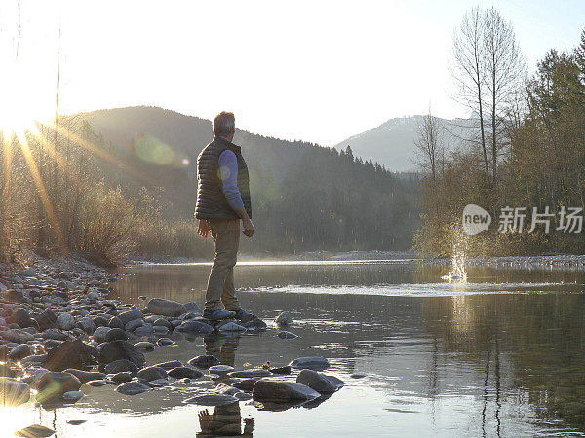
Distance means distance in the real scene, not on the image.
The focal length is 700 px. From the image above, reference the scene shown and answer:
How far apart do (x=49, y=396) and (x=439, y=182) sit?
112 feet

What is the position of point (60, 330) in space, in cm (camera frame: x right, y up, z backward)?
(-241, -116, -723)

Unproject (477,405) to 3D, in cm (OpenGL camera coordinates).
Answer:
(92, -93, -347)

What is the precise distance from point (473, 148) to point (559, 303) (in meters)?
29.4

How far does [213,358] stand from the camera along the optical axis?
16.9ft

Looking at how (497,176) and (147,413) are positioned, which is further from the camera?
(497,176)

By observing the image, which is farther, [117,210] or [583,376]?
[117,210]

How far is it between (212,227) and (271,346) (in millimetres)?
2507

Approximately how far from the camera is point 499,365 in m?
4.65

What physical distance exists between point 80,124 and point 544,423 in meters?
19.5

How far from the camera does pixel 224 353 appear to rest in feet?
18.4

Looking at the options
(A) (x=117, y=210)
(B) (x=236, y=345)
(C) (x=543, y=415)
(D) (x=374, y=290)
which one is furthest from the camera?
(A) (x=117, y=210)

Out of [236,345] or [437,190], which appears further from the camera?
[437,190]

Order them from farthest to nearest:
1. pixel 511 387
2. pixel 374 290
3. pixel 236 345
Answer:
pixel 374 290
pixel 236 345
pixel 511 387

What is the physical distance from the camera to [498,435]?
2.88m

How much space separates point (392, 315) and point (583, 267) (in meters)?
18.4

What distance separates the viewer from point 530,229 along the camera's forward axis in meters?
34.2

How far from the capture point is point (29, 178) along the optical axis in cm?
1718

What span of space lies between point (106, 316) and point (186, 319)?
0.92 metres

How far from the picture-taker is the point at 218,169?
782 centimetres

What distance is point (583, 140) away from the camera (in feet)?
117

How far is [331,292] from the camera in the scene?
43.9 ft

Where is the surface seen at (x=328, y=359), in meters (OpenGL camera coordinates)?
(0.26, -1.04, -5.17)
